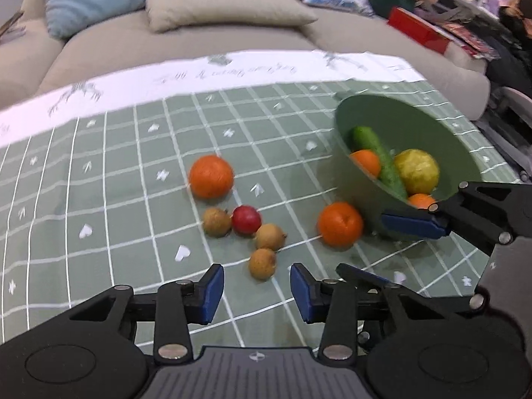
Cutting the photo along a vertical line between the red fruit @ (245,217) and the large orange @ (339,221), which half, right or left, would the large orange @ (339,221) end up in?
right
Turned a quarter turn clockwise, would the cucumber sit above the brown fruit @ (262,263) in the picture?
no
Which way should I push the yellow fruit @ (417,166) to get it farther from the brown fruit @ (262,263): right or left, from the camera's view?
right
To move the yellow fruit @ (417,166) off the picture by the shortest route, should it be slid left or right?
right
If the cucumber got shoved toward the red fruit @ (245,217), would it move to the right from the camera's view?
no
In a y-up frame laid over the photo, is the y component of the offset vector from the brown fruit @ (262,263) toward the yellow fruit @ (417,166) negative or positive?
positive
